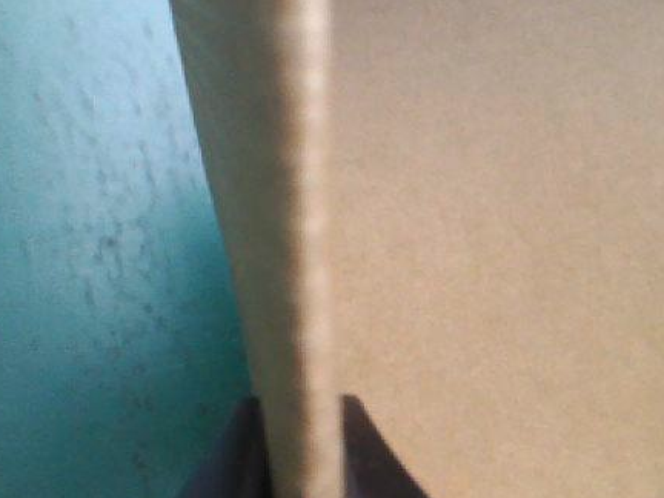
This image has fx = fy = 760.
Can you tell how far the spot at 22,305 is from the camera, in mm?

The camera is 260 millimeters from the spot at 22,305.

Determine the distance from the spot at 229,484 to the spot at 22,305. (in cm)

Close to 19.6 centimeters.

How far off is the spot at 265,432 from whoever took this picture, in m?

The depth is 0.103 meters.

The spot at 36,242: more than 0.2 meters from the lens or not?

yep

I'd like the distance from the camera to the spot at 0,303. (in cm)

Somewhere near 25.8 centimeters.

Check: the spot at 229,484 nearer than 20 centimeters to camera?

yep

